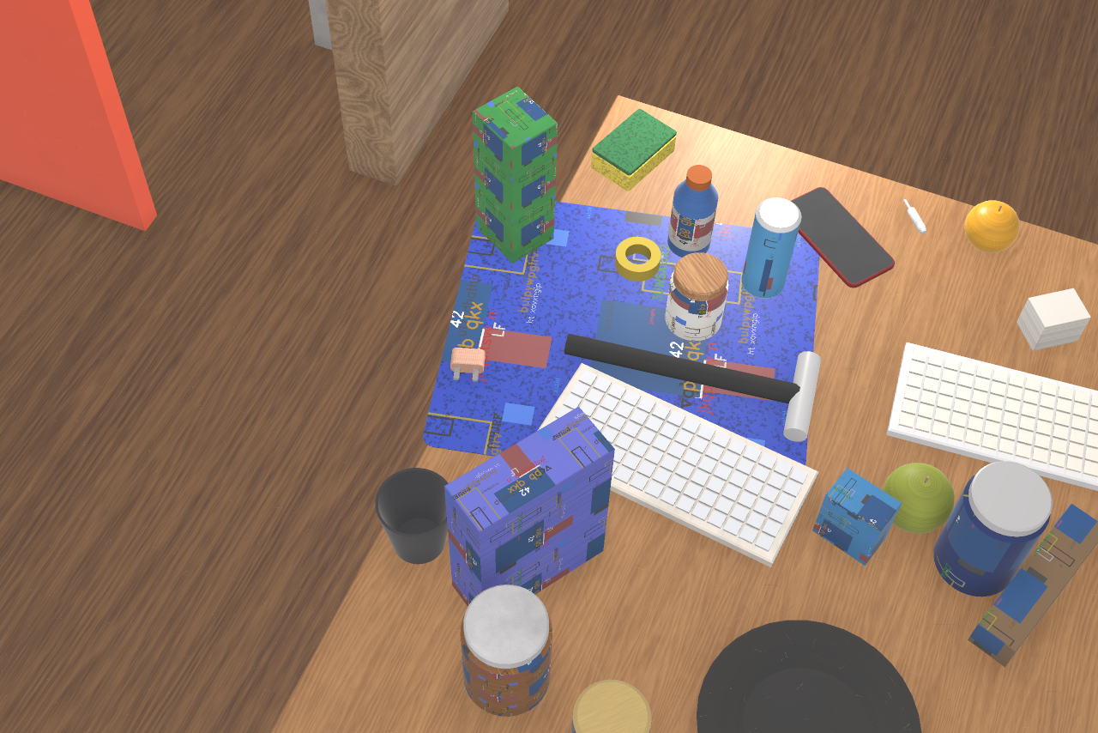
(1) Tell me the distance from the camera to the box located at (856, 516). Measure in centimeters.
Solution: 149 cm
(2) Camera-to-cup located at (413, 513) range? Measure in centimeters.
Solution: 156 cm
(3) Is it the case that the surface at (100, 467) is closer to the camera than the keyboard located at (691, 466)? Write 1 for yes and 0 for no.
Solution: 0
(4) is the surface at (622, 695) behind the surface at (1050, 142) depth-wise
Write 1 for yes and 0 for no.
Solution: 0
